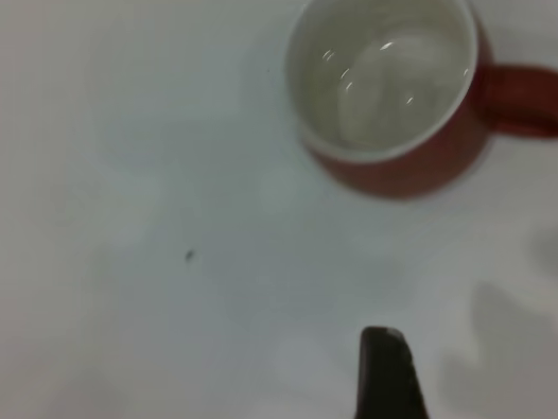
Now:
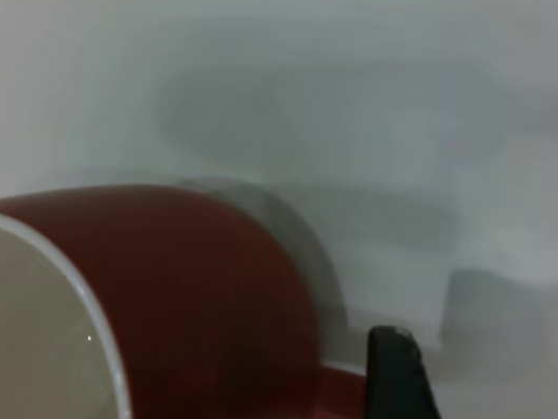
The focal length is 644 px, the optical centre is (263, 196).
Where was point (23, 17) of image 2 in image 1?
out of view
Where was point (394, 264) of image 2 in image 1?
[535, 54]
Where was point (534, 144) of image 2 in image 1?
out of view
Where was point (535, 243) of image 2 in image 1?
out of view
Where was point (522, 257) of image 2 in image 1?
out of view
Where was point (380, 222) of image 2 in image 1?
[531, 31]
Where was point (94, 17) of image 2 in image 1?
out of view
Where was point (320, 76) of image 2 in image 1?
out of view
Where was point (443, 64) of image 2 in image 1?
out of view
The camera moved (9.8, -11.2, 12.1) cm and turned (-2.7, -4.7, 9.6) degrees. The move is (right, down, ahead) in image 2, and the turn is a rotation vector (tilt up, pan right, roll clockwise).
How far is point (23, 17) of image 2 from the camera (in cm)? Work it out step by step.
In image 1: out of view, so can't triangulate
Depth ≈ 19.4 cm
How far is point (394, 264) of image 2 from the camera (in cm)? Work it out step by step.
In image 1: (535, 54)
Lens distortion: small
Corrected for the turn = (535, 54) rotated by (2.7, 4.7, -9.6) degrees = (572, -35)
Disparity in y = -35 - 264 = -299 px
Pixels from centre = -35 - 196 = -231 px
Depth = (focal length * move down - pixels from centre * move ahead) / disparity = (644 * (-11.2) - (-231) * 12.1) / (-299) = (-7212.8 - (-2795.1)) / (-299) = -4417.7 / (-299) = 14.8 cm
